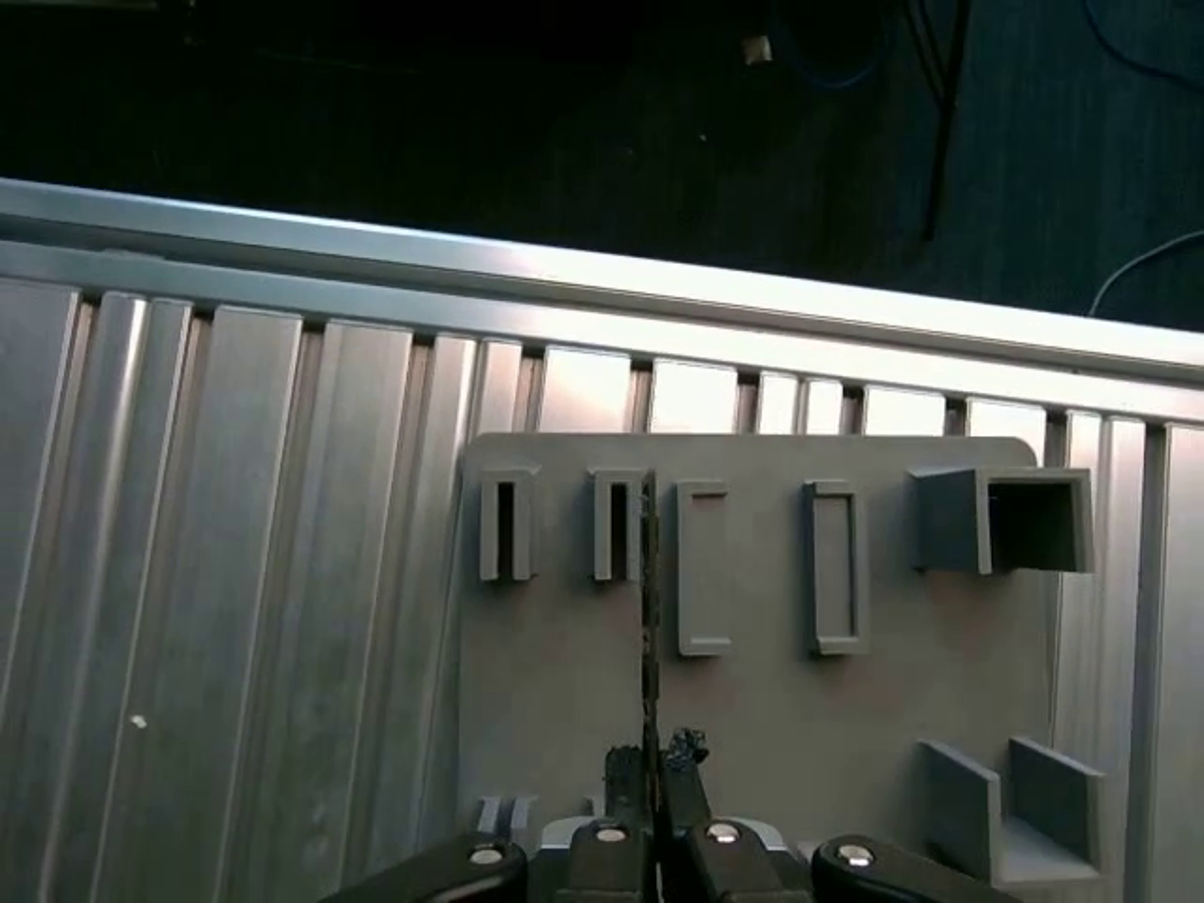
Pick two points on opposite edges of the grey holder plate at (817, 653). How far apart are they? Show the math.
Real span ≈ 20.7 cm
Edge pixels: (461, 636), (1046, 644)
Apparent span = √((1046 − 461)² + (644 − 636)²) = 585 px
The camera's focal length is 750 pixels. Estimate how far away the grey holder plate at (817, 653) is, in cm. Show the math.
Depth = focal length × real span ÷ apparent span = 750 × 20.7 ÷ 585 = 26.5 cm
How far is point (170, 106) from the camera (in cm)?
108.5
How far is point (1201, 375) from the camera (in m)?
0.29
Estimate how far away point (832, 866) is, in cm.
9.9
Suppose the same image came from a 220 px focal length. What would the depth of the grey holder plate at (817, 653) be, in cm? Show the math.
Depth = focal length × real span ÷ apparent span = 220 × 20.7 ÷ 585 = 7.8 cm
